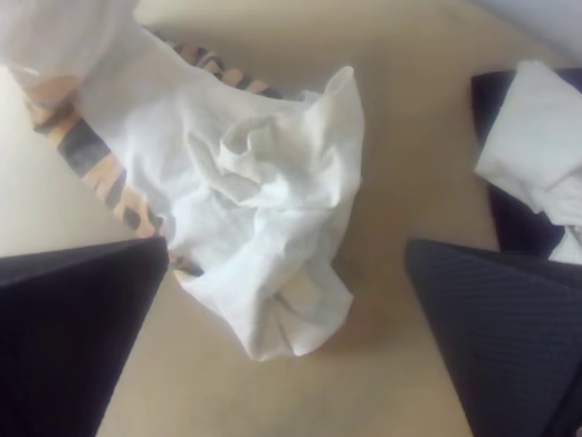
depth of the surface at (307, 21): 379 millimeters
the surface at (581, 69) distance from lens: 347 millimeters
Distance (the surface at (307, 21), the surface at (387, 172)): 189 millimeters
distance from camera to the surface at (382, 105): 361 millimeters
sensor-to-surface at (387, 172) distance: 348 millimeters
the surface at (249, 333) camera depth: 255 millimeters
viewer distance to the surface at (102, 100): 301 millimeters
